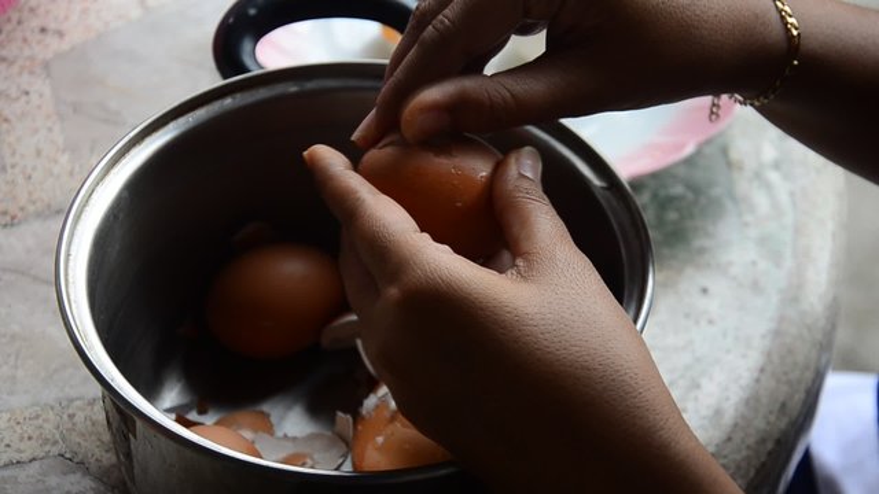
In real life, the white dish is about 204 millimeters long.
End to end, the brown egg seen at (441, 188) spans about 51 millimeters.
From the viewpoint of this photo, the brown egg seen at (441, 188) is 469 millimeters away.
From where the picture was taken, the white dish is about 641 millimeters away.
